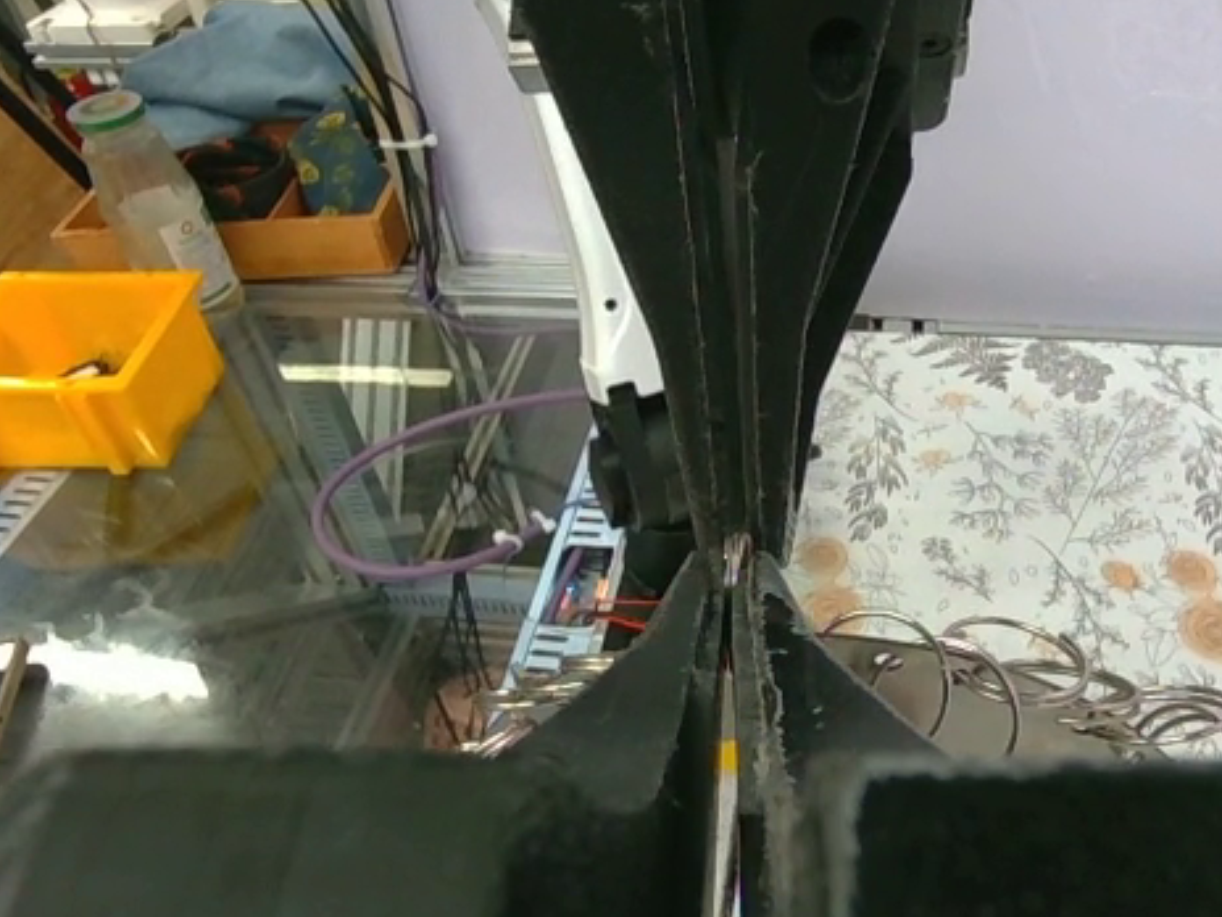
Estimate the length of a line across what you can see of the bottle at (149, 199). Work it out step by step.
True size ≈ 15.8 cm
Edge pixels: (98, 96), (206, 313)
Size in the image = √((206 − 98)² + (313 − 96)²) = 242 px
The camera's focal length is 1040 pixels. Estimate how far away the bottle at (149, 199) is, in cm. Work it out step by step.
Depth = focal length × true size ÷ size in the image = 1040 × 15.8 ÷ 242 = 67.9 cm
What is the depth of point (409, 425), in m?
0.690
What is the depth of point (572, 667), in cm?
53.0
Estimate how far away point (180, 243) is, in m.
0.728
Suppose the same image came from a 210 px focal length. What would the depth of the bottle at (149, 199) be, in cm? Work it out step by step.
Depth = focal length × true size ÷ size in the image = 210 × 15.8 ÷ 242 = 13.7 cm
